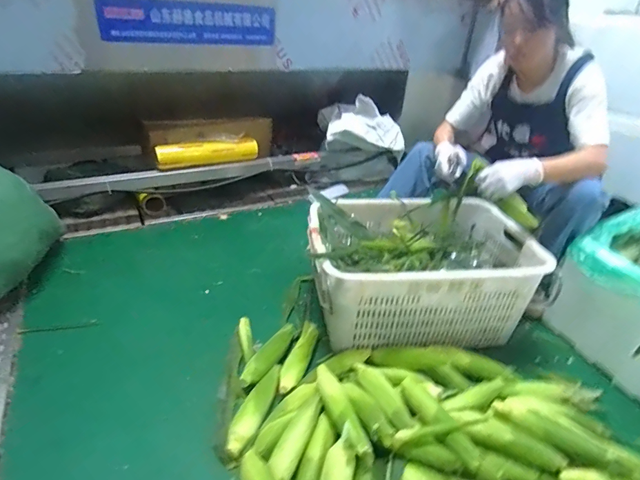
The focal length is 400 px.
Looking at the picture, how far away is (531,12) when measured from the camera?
3.524 ft

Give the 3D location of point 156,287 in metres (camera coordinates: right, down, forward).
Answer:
(-0.543, 0.160, 1.321)

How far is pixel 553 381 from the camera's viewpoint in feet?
3.31

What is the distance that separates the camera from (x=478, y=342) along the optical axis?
112.0cm

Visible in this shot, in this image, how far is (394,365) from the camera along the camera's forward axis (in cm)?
102.7

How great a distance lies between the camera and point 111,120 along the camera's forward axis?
1.63 m

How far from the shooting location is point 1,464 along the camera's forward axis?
2.622ft

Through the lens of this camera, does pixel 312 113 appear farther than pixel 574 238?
Yes

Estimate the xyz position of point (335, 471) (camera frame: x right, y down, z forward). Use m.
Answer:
(0.030, 0.441, 0.757)

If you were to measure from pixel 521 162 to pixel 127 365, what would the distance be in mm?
1142

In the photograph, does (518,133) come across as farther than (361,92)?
No

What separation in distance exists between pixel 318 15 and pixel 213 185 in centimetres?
82.1

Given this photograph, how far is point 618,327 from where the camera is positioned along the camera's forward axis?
1.04m

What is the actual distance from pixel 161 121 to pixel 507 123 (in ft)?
4.46

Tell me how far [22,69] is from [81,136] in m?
0.40

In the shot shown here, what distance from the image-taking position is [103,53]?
4.407 ft

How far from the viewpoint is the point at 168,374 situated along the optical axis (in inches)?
39.64

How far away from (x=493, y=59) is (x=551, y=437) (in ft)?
3.60

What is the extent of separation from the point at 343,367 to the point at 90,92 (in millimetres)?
1325

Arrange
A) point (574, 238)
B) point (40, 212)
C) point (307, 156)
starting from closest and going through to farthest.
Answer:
point (574, 238)
point (40, 212)
point (307, 156)

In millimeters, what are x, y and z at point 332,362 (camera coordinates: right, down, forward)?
(33, 317, 1026)

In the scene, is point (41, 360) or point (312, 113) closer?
point (41, 360)

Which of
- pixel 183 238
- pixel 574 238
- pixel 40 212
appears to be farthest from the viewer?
pixel 183 238
